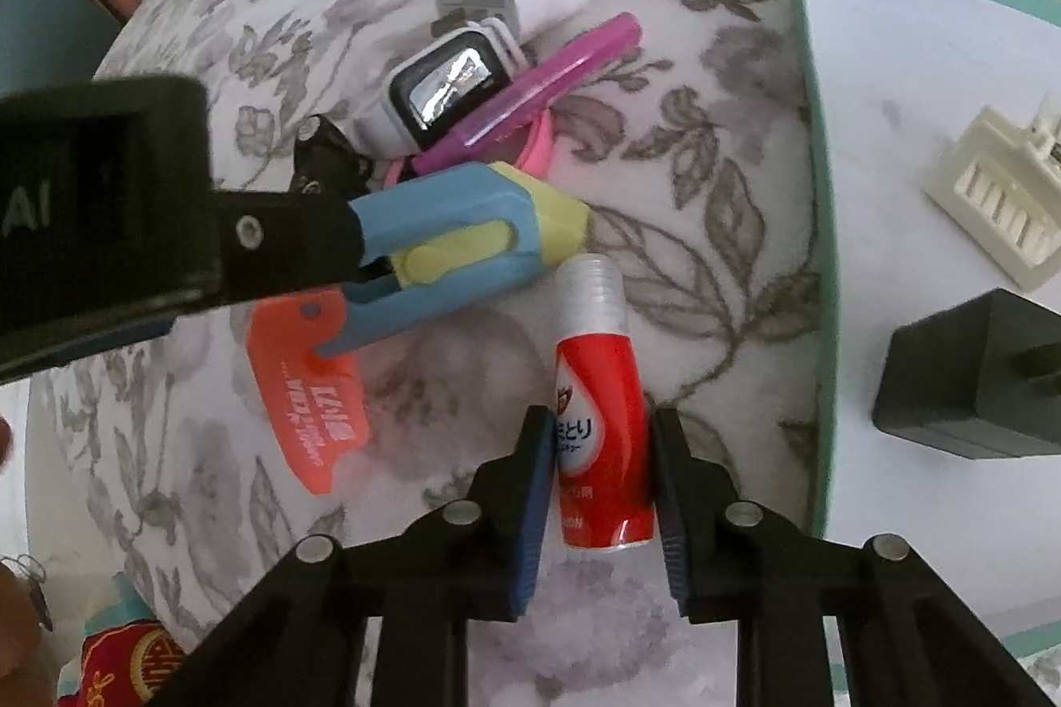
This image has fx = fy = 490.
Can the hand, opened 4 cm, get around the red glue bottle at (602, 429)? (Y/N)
Y

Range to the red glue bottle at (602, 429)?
10.8 cm, roughly.

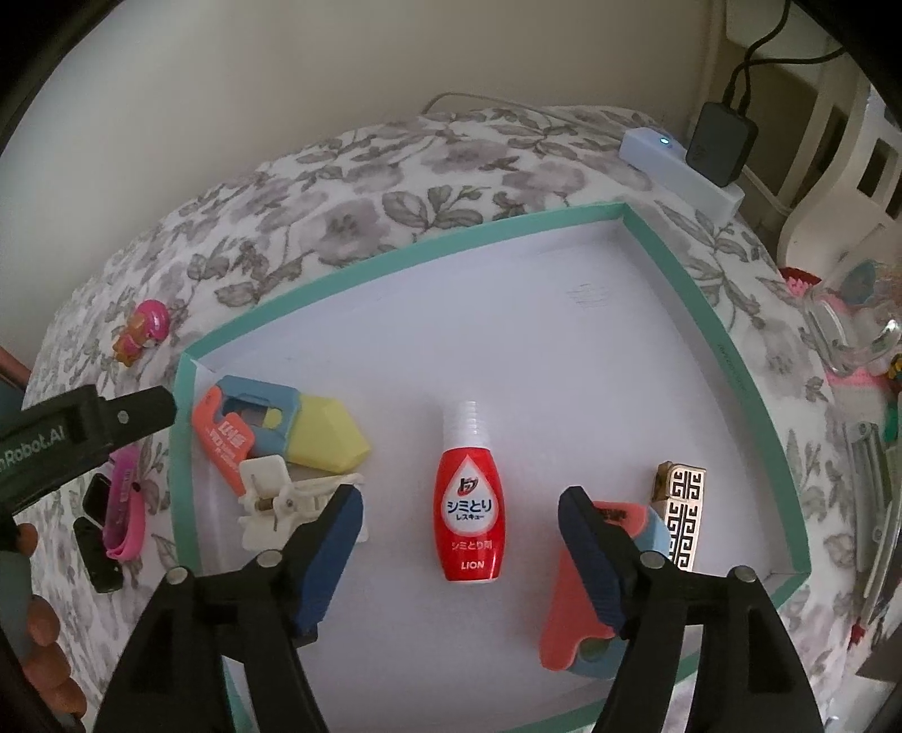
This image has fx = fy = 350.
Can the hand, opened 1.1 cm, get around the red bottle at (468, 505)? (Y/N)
N

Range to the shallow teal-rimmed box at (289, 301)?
17.3 cm, roughly.

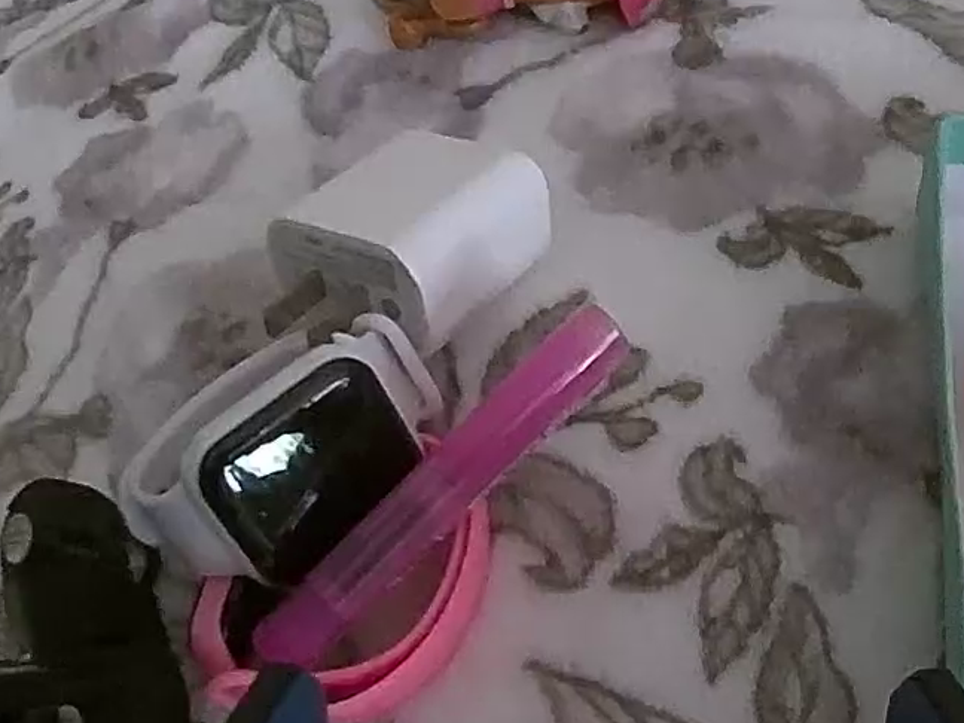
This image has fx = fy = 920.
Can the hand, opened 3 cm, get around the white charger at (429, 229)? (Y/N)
N

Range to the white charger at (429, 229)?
16.3 cm, roughly.

